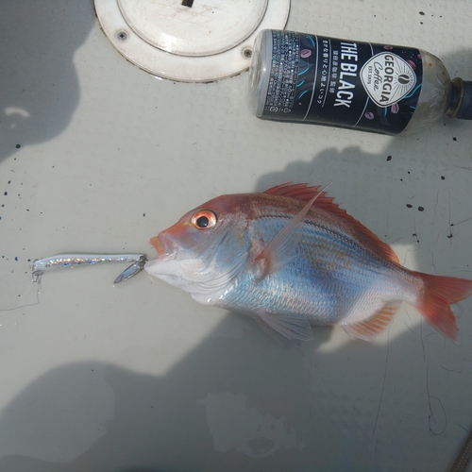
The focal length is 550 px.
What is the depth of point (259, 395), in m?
0.444
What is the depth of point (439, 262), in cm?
47.9
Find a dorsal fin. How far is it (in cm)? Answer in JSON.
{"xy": [336, 210], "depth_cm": 43.8}
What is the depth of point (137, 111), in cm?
47.5
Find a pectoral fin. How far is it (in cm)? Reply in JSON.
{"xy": [283, 243], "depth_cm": 39.5}
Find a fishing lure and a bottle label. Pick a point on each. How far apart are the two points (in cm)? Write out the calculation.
Fishing lure: at (89, 261), depth ≈ 44.0 cm
Bottle label: at (342, 83), depth ≈ 44.2 cm
Offset across the image ≈ 24.7 cm
Depth offset = 44.2 - 44.0 = 0.2 cm
Total distance = √(offset across the image² + depth offset²) = √(24.7² + 0.2²) = 24.7 cm
